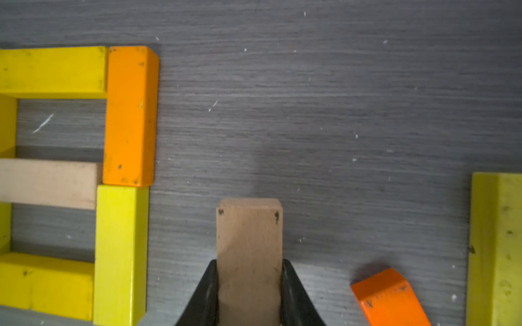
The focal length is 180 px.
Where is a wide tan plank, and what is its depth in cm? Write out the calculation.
Location: (60, 184)
Edges: (48, 205), (51, 160)
Size in the image = √((51 - 48)² + (205 - 160)²) = 45 px
Actual size ≈ 3.0 cm
Distance from the camera = focal length × actual size / size in the image = 180 × 3.0 / 45 = 12.0 cm
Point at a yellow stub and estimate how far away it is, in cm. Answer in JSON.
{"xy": [44, 284], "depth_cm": 12.8}
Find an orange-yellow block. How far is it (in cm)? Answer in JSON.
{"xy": [133, 61], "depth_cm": 12.1}
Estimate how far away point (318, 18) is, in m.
0.120
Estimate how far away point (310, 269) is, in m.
0.121
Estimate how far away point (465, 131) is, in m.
0.109
